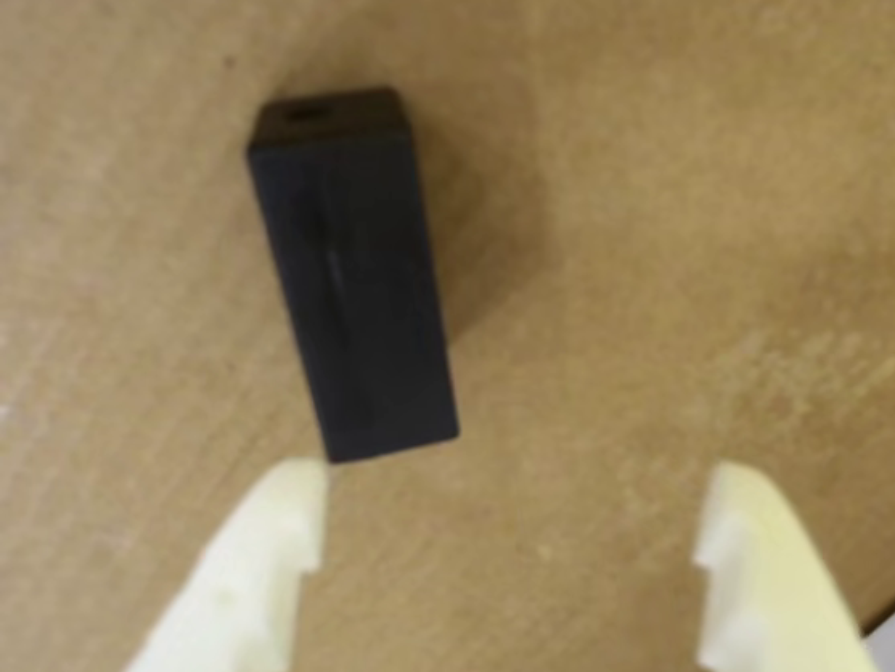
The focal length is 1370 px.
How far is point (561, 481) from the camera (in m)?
0.195
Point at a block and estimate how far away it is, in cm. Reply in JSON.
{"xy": [354, 272], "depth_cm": 14.7}
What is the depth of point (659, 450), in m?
0.196
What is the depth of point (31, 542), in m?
0.186
